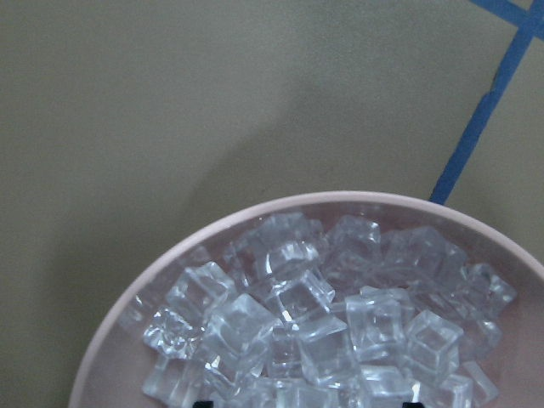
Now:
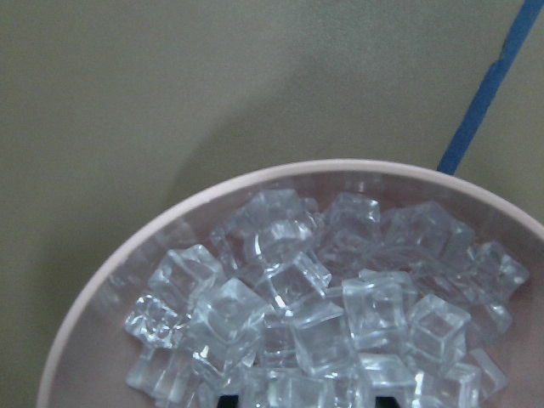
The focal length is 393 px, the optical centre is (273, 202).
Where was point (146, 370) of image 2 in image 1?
[161, 379]
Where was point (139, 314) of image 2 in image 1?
[157, 326]
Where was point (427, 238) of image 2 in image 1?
[423, 259]
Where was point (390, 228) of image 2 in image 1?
[390, 248]
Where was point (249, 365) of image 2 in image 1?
[257, 375]
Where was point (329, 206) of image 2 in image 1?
[333, 228]
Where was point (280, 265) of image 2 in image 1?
[287, 282]
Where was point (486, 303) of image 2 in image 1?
[478, 319]
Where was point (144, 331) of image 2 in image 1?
[161, 343]
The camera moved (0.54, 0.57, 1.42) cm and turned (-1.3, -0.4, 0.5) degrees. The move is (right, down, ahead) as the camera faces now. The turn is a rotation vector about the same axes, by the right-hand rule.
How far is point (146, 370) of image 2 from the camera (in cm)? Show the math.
In image 1: (161, 379)
Lens distortion: small
With the camera's turn undone = (161, 379) rotated by (1.3, 0.4, -0.5) degrees = (167, 369)
Disparity in x = 167 - 146 = 21 px
Pixels from centre = 167 - 273 = -106 px
Depth = (focal length · move right - pixels from centre · move ahead) / disparity = (393 · 0.54 - (-106) · 1.42) / 21 = (212.22 - (-150.52)) / 21 = 362.74 / 21 = 17.3 cm
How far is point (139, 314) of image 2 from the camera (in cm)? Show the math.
In image 1: (157, 326)
Lens distortion: small
With the camera's turn undone = (157, 326) rotated by (1.3, 0.4, -0.5) degrees = (162, 317)
Disparity in x = 162 - 139 = 23 px
Pixels from centre = 162 - 273 = -111 px
Depth = (focal length · move right - pixels from centre · move ahead) / disparity = (393 · 0.54 - (-111) · 1.42) / 23 = (212.22 - (-157.62)) / 23 = 369.84 / 23 = 16.1 cm
